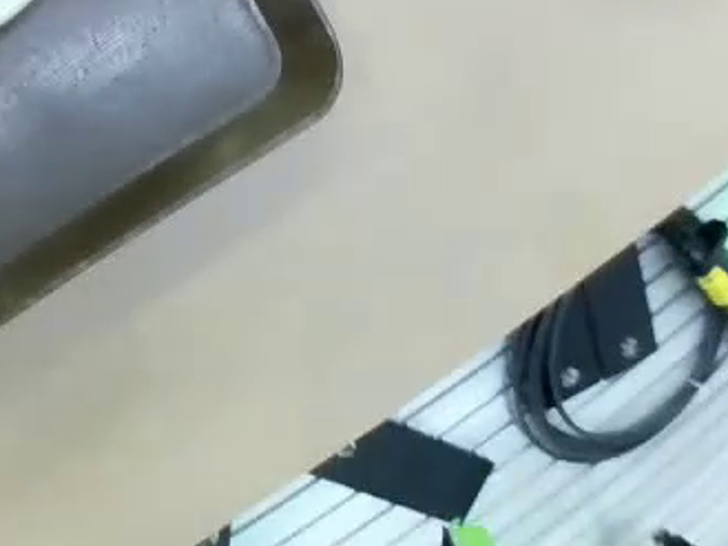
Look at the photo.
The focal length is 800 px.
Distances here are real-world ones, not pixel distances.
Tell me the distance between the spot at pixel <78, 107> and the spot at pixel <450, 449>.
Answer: Best guess: 39.3 centimetres.
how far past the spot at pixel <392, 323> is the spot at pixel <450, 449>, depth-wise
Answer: The spot at pixel <450, 449> sits 18.5 centimetres further back.
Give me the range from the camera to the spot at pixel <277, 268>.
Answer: It's 39.5 centimetres away.
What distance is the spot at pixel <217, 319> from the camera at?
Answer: It's 38.9 centimetres away.
